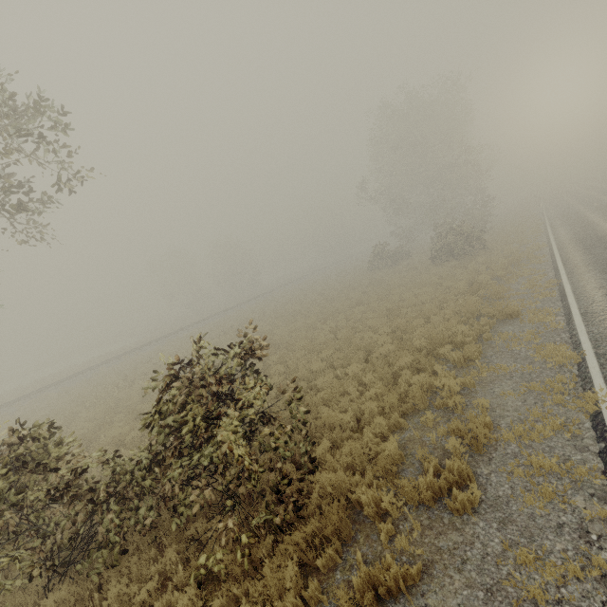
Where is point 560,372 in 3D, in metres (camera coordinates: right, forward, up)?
(6.12, 7.24, -1.64)

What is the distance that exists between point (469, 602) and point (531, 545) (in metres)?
1.16

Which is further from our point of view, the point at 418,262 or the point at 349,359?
the point at 418,262

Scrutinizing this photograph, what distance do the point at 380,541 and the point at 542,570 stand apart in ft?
6.76

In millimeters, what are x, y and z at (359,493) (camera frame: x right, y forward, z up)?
(1033, 5555, -3480)

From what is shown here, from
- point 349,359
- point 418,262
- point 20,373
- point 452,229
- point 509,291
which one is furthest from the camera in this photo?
point 20,373

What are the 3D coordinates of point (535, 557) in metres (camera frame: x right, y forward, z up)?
(2.95, 3.86, -3.22)

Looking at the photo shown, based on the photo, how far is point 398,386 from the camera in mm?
8930

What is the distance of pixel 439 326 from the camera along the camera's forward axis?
1245 centimetres

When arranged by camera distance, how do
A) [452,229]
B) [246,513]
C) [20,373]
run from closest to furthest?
[246,513]
[452,229]
[20,373]

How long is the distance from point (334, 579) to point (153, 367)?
2085 centimetres

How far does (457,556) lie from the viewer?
4211 millimetres

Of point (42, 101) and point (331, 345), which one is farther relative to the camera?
point (331, 345)

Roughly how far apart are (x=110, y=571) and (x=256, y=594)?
318 cm

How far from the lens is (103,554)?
17.3 ft

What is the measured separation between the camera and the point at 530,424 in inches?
227

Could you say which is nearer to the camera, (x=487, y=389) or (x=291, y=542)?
(x=291, y=542)

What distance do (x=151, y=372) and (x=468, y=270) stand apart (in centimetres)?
2198

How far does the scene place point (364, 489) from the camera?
5.58m

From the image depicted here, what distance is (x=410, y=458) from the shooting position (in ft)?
20.4
